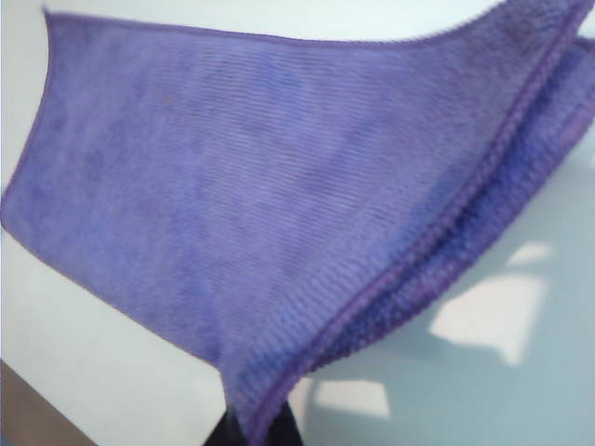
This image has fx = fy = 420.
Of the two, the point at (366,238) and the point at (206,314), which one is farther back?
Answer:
point at (206,314)
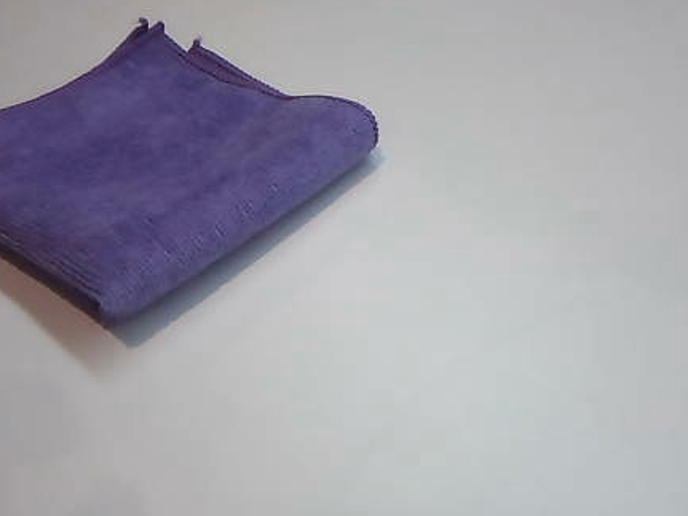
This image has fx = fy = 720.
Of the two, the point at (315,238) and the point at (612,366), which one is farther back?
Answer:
point at (315,238)
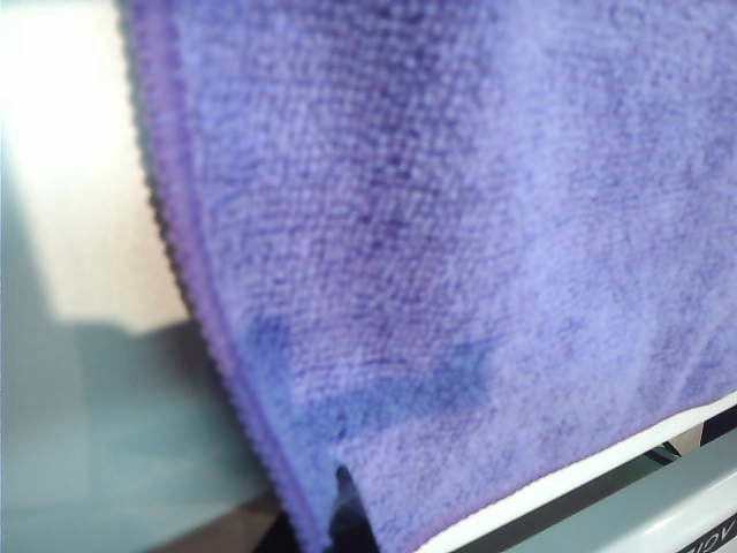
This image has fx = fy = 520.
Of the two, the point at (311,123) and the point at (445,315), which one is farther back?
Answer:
point at (445,315)
